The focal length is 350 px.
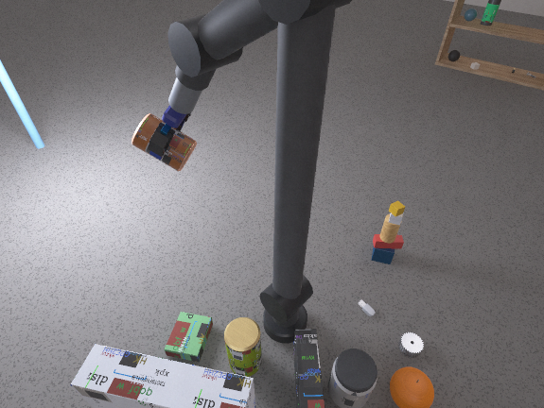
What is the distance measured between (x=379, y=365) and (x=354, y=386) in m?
0.151

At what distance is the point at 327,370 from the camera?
70.5 cm

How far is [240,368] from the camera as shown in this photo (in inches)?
26.26

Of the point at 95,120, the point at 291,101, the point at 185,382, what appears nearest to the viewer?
the point at 291,101

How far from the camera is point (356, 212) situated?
1.045 meters

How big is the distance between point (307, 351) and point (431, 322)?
0.320 m

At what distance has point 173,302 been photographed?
2.696 feet

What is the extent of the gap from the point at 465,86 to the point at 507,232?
0.985 metres

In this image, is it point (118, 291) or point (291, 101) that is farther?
point (118, 291)

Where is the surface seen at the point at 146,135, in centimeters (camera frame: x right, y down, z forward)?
(-24.4, -13.3, 69.7)

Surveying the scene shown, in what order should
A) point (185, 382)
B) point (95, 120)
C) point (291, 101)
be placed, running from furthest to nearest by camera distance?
1. point (95, 120)
2. point (185, 382)
3. point (291, 101)

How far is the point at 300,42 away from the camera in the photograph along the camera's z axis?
348 millimetres

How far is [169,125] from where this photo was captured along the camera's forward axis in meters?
0.630

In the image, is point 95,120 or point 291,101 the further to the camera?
point 95,120

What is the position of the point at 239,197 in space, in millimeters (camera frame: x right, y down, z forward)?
(-98, -19, 1090)

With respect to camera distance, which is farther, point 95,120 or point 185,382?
point 95,120

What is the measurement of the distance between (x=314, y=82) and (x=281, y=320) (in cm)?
47.2

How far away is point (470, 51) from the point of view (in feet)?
6.636

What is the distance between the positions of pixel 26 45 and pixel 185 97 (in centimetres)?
201.0

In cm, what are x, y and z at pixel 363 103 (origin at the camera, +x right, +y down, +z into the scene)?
(40.2, -44.1, 154.8)

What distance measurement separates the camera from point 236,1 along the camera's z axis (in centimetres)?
39.1

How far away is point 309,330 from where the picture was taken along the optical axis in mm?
682

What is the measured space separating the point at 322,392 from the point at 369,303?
27.6 cm
